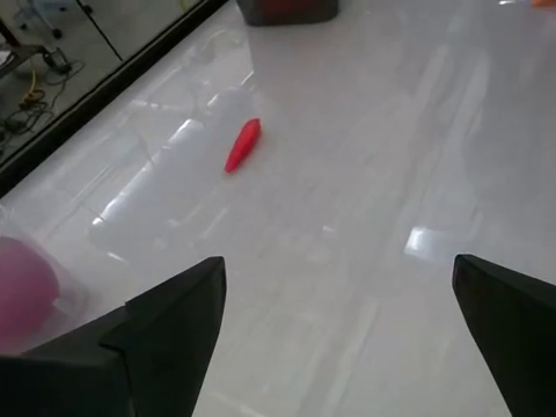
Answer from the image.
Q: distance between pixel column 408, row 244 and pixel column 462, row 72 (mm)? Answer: My estimate is 199 mm.
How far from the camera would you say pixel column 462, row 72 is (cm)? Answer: Close to 33.8 cm.
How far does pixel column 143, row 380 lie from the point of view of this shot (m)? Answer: Its depth is about 0.067 m.
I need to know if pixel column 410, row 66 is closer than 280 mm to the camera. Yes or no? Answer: No
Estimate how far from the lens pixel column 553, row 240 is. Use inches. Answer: 8.5 in, roughly.
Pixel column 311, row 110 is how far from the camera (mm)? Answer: Its depth is about 355 mm.
